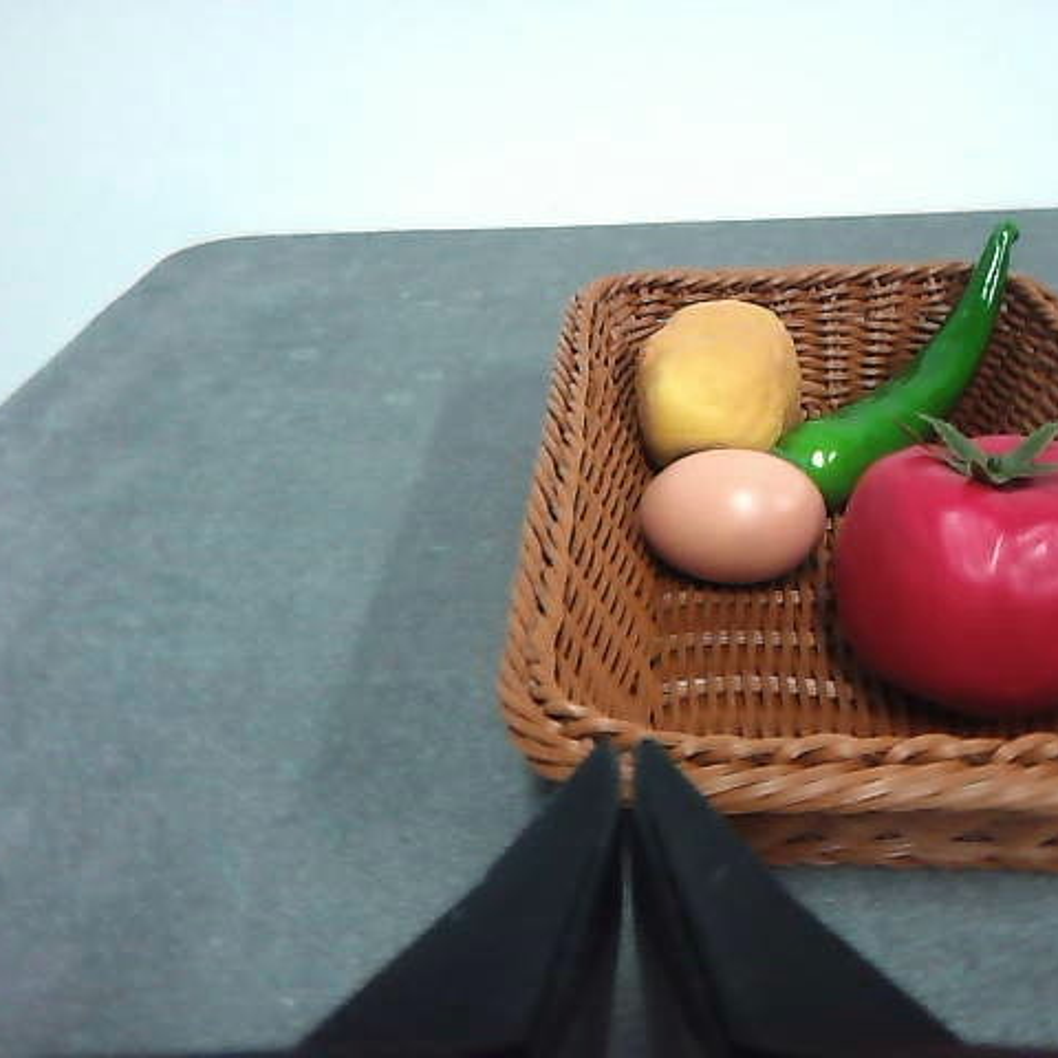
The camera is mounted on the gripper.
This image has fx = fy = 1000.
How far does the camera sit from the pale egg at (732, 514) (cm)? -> Around 30.7 centimeters.
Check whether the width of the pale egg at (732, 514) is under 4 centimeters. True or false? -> false
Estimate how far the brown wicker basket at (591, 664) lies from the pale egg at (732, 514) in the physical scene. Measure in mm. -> ~77 millimeters
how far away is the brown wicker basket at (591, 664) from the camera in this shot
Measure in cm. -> About 25.6 centimeters from the camera.
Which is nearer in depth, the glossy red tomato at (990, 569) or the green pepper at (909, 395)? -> The glossy red tomato is nearer.
